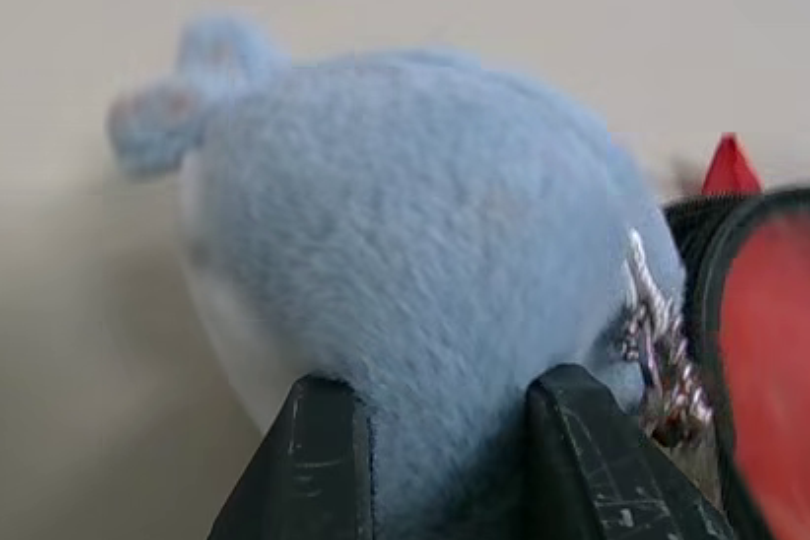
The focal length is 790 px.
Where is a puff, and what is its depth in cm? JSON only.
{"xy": [416, 292], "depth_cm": 8.6}
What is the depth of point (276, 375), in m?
0.09
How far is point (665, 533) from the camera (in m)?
0.07
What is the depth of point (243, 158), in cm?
9.7
